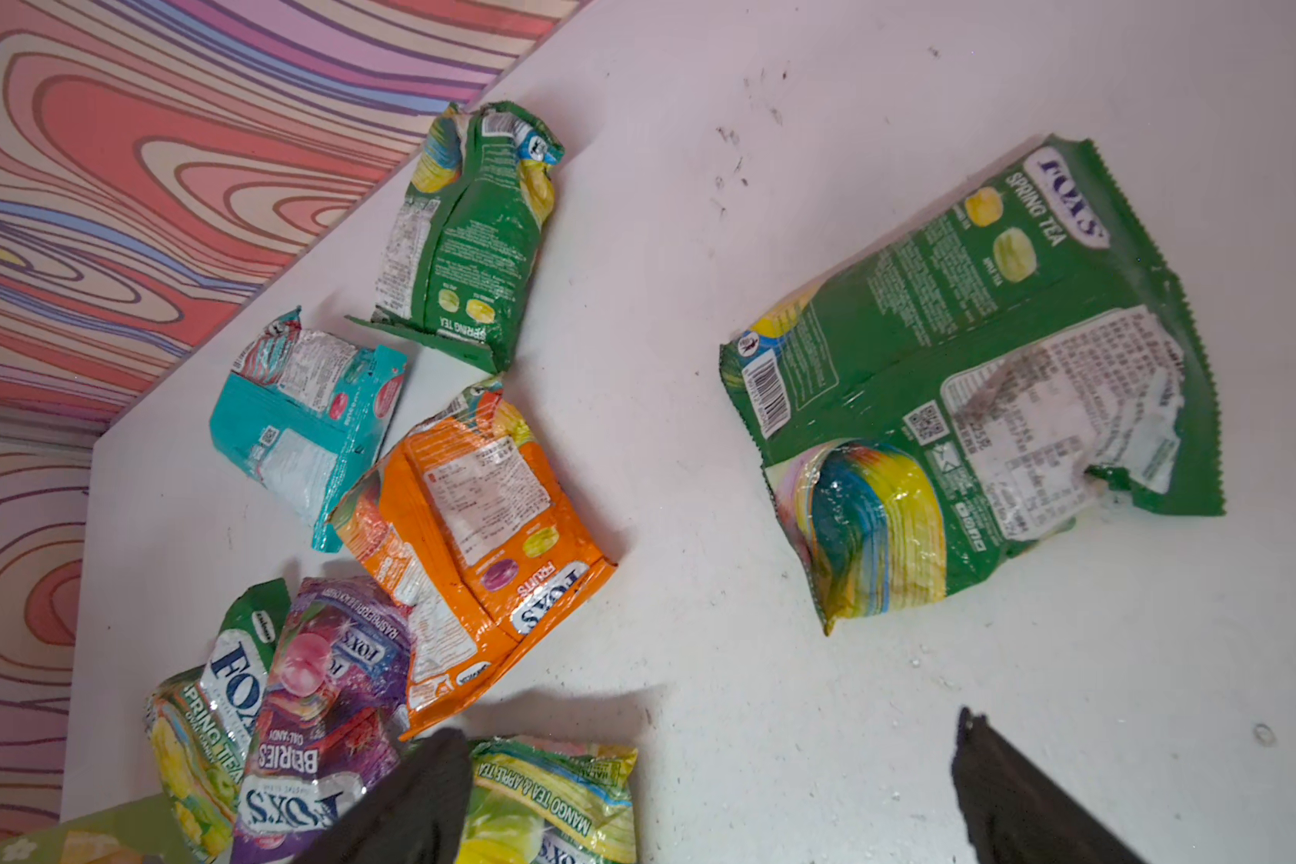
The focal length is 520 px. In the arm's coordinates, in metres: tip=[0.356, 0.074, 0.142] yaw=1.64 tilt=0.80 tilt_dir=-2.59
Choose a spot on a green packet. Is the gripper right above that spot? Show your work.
Green packet: pixel (981, 379)
Going straight down, the gripper lands at: (848, 665)
Gap right in the image ≈ 0.056 m
Gap up in the image ≈ 0.093 m
Image right, in the arm's axes = (cos(yaw), sin(yaw)) = (cos(1.64), sin(1.64)) = (-0.069, 0.998)
Image up, in the arm's axes = (-sin(yaw), cos(yaw)) = (-0.998, -0.069)
Move = gap right × image right + gap up × image up = 0.056 × (-0.069, 0.998) + 0.093 × (-0.998, -0.069) = (-0.097, 0.049) m
Target = tip + move = (0.356, 0.074) + (-0.097, 0.049) = (0.259, 0.123) m
Length of the move = √((-0.097)² + 0.049²) = 0.109 m
Lined up (within 0.02 m)? 0.109 ≥ 0.02, so no
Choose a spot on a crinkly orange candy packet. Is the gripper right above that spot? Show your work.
Crinkly orange candy packet: pixel (458, 524)
Going straight down, the gripper lands at: (848, 665)
Gap right in the image ≈ -0.185 m
Gap up in the image ≈ 0.056 m
Image right, in the arm's axes = (cos(yaw), sin(yaw)) = (cos(1.64), sin(1.64)) = (-0.069, 0.998)
Image up, in the arm's axes = (-sin(yaw), cos(yaw)) = (-0.998, -0.069)
Move = gap right × image right + gap up × image up = -0.185 × (-0.069, 0.998) + 0.056 × (-0.998, -0.069) = (-0.043, -0.188) m
Target = tip + move = (0.356, 0.074) + (-0.043, -0.188) = (0.313, -0.114) m
Length of the move = √((-0.043)² + (-0.188)²) = 0.193 m
Lined up (within 0.02 m)? 0.193 ≥ 0.02, so no
